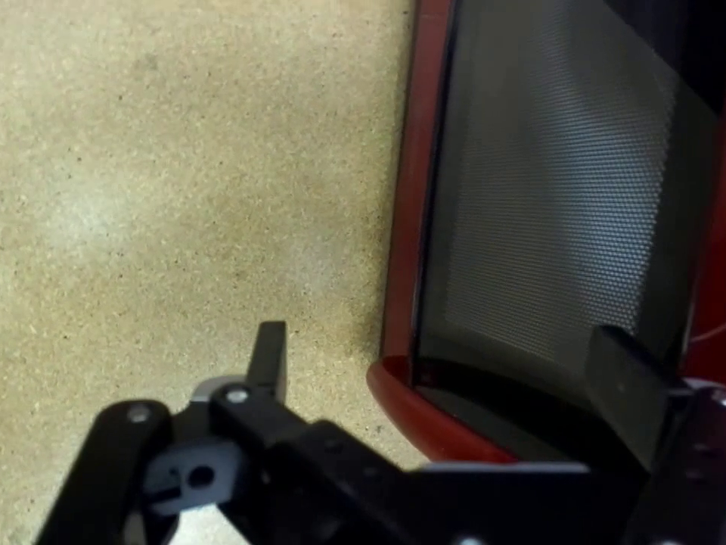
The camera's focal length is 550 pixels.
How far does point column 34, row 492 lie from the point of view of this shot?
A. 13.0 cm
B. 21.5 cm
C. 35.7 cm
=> C
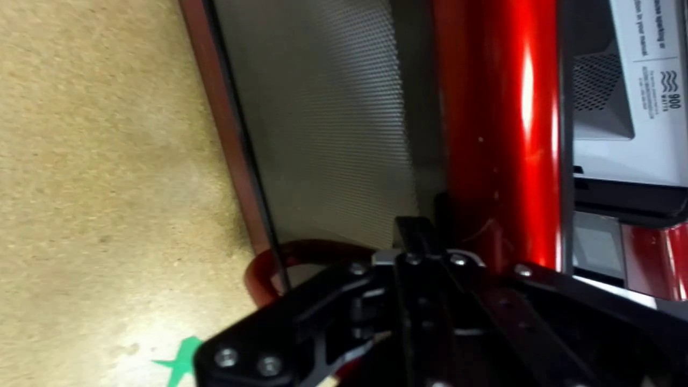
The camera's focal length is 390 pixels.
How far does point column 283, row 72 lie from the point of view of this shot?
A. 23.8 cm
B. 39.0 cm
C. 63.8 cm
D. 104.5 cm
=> A
